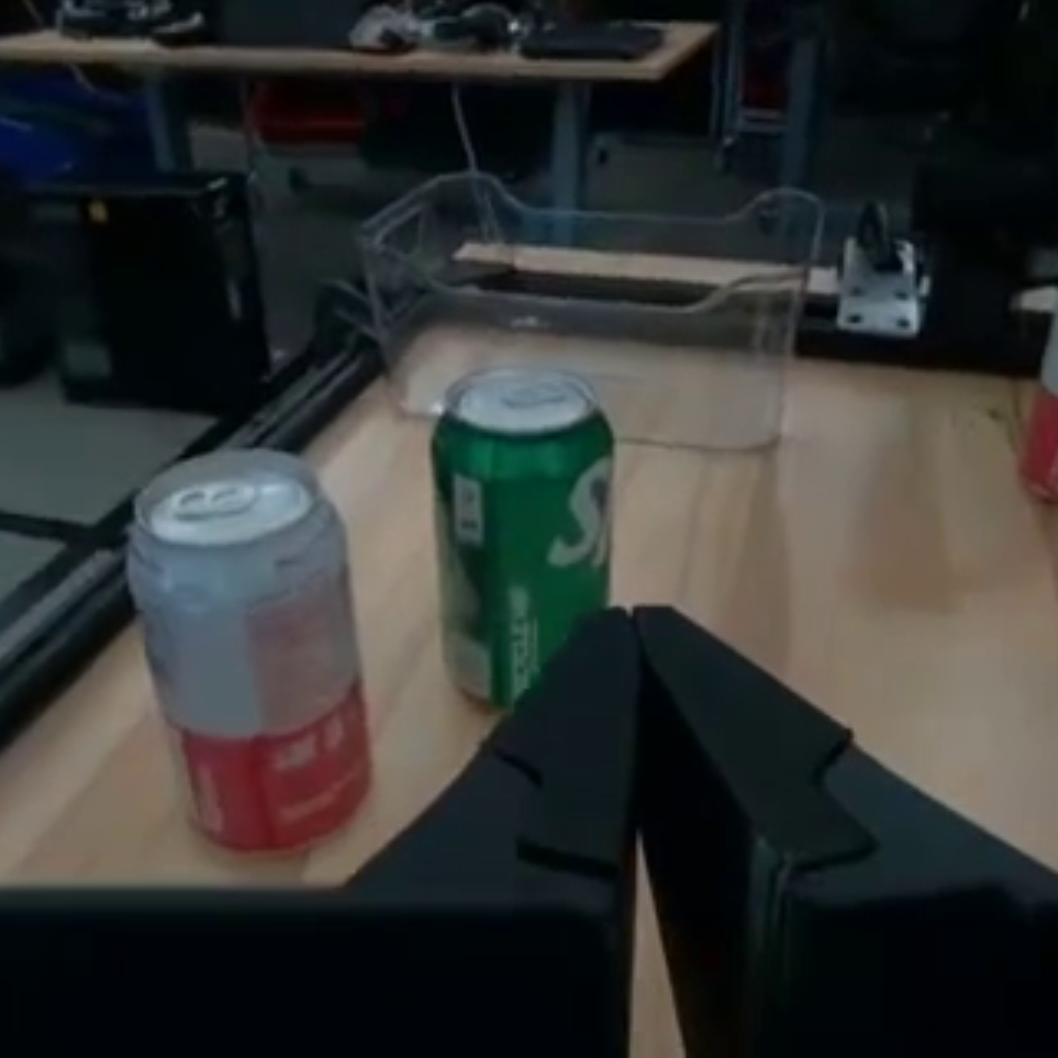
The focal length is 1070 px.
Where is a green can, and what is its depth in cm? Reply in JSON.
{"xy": [525, 443], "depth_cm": 35.2}
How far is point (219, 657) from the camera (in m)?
0.30
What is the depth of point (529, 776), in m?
0.07
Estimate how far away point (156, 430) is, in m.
2.54
